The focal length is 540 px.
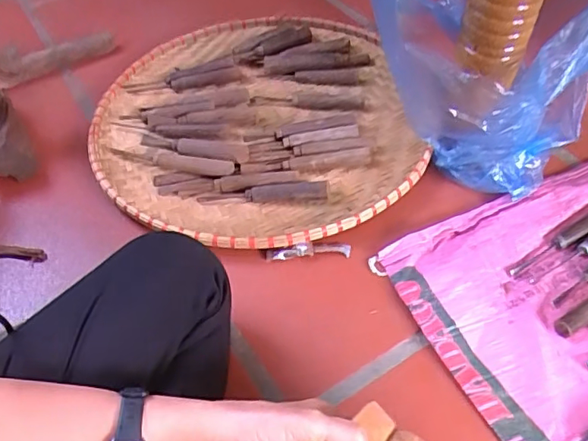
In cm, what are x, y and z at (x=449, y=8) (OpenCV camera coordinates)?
(18.6, -25.4, 64.6)

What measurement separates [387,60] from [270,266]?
421mm

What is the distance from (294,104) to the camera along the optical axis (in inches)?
32.95

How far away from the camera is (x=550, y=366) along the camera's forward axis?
1.836 ft

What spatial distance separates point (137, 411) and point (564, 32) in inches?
25.41

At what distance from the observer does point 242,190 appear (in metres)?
0.70

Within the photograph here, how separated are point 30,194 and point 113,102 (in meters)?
0.19

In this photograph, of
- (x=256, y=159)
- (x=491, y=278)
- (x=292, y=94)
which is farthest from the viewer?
(x=292, y=94)

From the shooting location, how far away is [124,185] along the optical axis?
713mm

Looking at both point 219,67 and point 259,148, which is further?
point 219,67

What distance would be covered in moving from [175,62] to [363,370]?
623 millimetres

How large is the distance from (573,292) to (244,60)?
0.59 meters

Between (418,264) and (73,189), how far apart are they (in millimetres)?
450

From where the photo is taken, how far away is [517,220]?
0.67 m

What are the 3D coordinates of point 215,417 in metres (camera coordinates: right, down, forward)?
(-0.055, 0.139, 0.384)

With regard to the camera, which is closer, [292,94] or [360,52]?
[292,94]

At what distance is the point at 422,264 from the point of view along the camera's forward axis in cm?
63.1

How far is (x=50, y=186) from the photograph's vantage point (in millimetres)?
709

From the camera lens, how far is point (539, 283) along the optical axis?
24.52 inches

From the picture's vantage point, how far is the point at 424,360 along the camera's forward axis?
568mm

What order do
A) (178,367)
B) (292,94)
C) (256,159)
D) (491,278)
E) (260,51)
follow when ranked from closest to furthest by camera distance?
(178,367) < (491,278) < (256,159) < (292,94) < (260,51)

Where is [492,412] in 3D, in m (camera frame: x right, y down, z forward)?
(0.189, 0.183, 0.528)

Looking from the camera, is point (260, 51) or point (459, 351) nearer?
point (459, 351)
